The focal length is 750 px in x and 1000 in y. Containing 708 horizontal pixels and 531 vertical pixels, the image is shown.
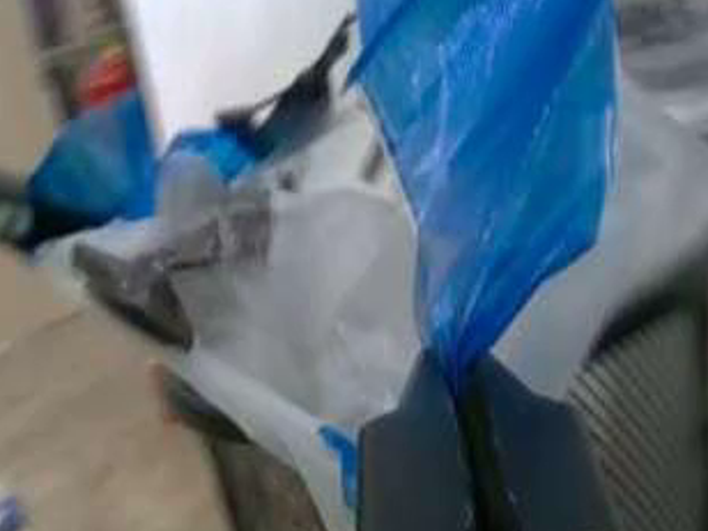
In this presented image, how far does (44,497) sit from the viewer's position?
3.449ft

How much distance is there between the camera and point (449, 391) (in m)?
0.13

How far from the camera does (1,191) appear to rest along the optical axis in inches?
13.86

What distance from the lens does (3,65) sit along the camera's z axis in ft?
7.03

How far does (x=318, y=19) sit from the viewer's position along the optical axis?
0.76 m

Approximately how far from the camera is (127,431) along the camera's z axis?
1205 millimetres

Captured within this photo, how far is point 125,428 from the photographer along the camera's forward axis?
1223 millimetres

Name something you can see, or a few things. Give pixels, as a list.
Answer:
- black mesh (658, 401)

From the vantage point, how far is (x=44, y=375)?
167.9 centimetres
